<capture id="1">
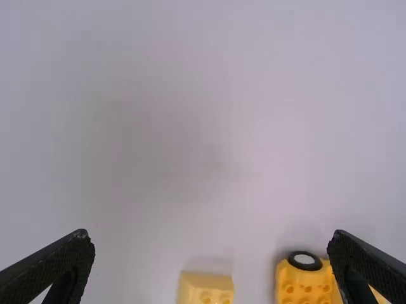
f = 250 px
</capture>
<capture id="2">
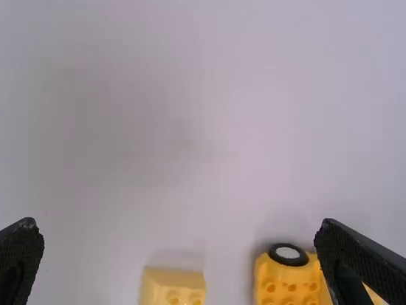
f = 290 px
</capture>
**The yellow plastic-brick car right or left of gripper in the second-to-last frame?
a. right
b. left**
a

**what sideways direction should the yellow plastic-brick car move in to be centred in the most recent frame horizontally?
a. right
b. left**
b

